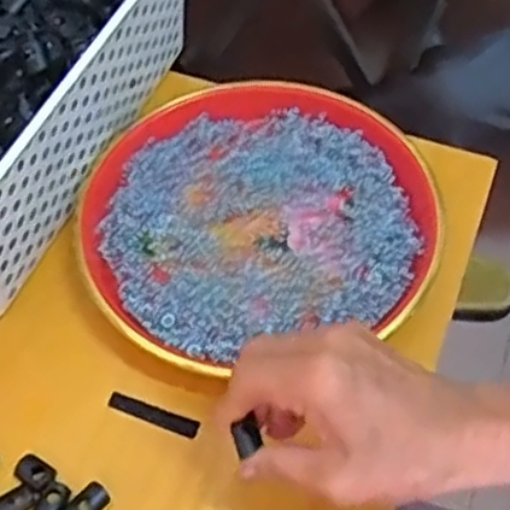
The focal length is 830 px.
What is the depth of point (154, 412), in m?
0.46
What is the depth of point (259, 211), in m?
0.51
